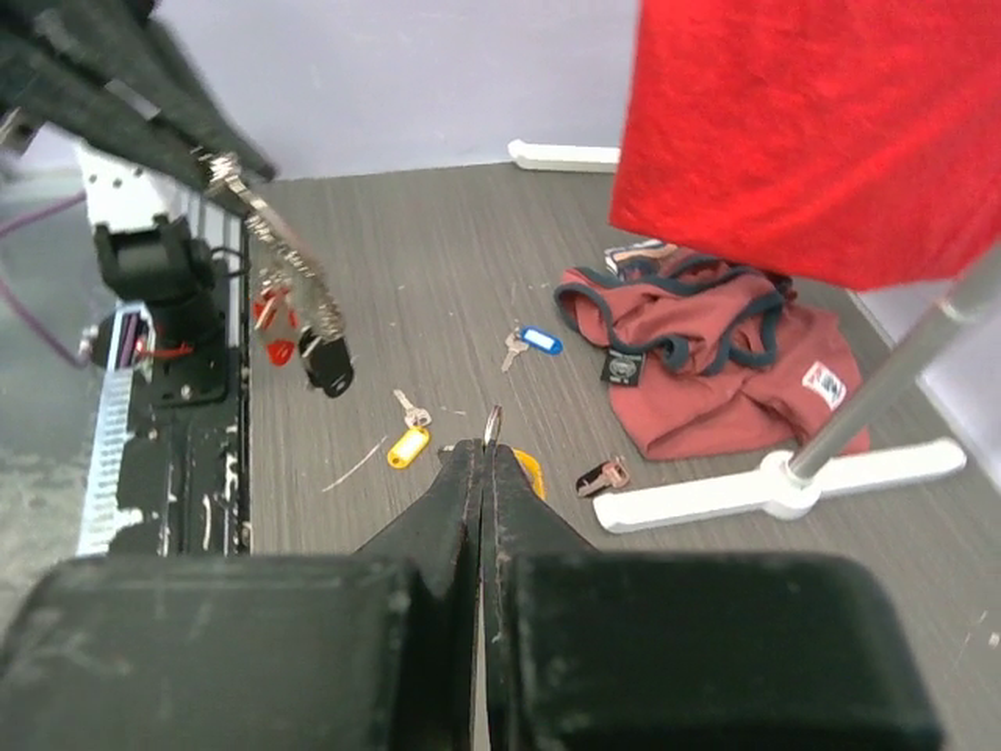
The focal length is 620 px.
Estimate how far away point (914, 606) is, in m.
0.520
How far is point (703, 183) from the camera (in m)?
0.526
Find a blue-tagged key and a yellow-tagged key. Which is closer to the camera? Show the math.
Blue-tagged key: at (529, 335), depth ≈ 66.6 cm
Yellow-tagged key: at (415, 438), depth ≈ 58.0 cm
Comparison: 58.0 < 66.6
Closer to the camera: yellow-tagged key
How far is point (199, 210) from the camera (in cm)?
75.0
